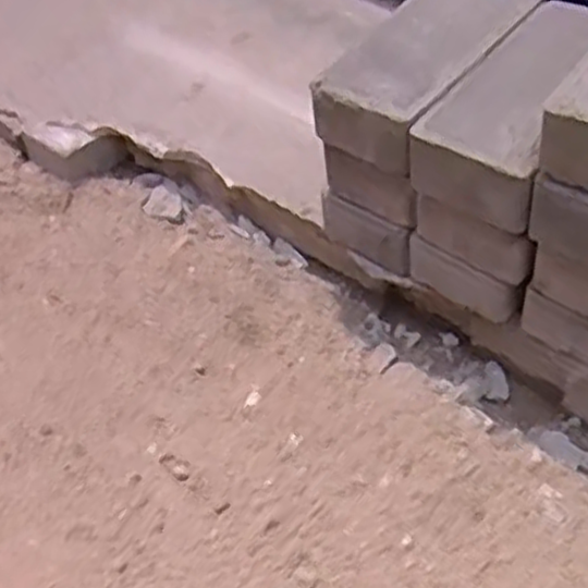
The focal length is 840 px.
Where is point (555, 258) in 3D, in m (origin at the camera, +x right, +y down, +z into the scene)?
(0.201, -0.027, 0.663)

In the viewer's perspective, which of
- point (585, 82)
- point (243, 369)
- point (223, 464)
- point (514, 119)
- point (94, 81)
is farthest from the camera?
point (94, 81)

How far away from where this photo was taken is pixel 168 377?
83.0 cm

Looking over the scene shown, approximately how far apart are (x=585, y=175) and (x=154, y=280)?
19.10 inches

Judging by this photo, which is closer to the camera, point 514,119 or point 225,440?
point 514,119

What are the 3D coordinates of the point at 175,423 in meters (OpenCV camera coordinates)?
(-0.112, 0.122, 0.790)

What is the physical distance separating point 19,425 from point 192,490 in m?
0.186

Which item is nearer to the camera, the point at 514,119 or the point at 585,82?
the point at 585,82

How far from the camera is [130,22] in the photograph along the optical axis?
3.731 ft

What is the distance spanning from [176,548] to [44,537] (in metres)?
0.116

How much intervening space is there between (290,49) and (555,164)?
21.63 inches

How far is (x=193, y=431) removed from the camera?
2.572 ft

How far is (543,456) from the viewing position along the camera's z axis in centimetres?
74.4

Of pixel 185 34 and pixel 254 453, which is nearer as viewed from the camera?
pixel 254 453

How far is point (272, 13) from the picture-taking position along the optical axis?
1.113 meters

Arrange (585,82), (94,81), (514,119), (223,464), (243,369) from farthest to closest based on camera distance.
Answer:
(94,81), (243,369), (223,464), (514,119), (585,82)

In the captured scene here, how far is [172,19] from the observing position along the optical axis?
3.665ft

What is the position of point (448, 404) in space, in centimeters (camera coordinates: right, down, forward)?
(14.2, 10.2, 78.1)

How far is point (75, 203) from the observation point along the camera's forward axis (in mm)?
1024

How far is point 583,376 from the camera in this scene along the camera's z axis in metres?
0.731

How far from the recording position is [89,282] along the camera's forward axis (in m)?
0.912

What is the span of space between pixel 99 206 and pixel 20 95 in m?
0.223

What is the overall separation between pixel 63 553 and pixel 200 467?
14.0 centimetres
